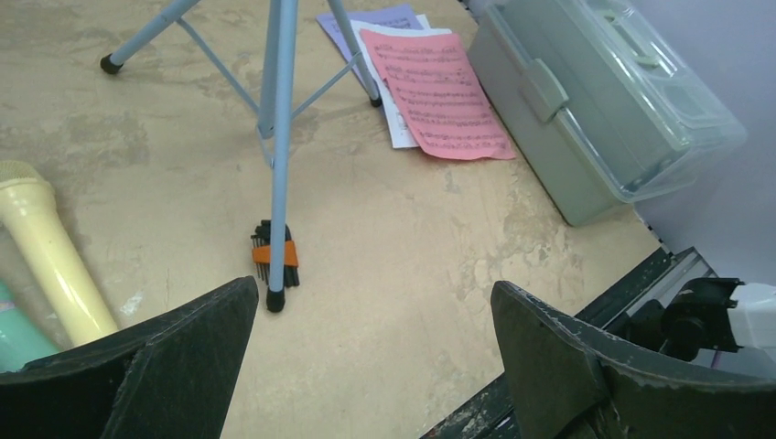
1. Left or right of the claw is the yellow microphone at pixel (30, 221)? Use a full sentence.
Relative to the gripper, the yellow microphone is on the left.
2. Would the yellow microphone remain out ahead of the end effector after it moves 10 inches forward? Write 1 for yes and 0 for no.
0
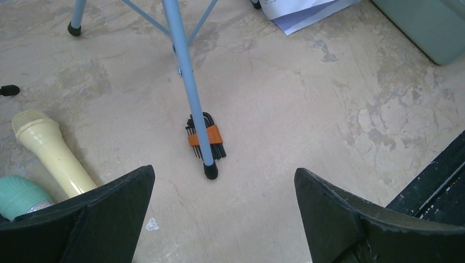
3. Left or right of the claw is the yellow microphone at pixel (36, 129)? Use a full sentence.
Relative to the gripper, the yellow microphone at pixel (36, 129) is on the left.
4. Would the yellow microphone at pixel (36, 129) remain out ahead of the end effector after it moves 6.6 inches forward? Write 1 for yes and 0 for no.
0
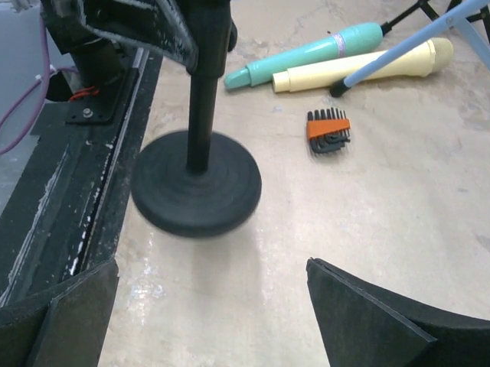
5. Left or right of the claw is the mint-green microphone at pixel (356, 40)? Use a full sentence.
Relative to the gripper, the mint-green microphone at pixel (356, 40) is on the right.
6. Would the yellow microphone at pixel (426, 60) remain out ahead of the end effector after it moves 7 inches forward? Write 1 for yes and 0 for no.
1
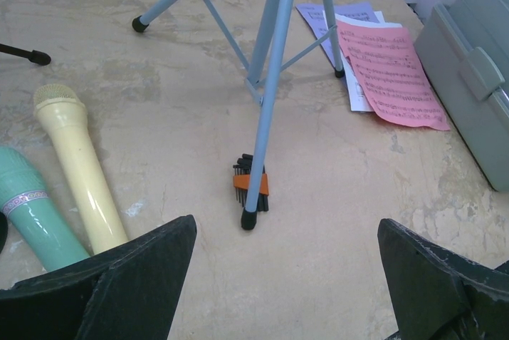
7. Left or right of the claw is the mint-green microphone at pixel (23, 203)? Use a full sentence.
Relative to the gripper, the mint-green microphone at pixel (23, 203) is on the left.
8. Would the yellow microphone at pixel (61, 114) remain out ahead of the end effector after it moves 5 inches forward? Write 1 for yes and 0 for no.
1
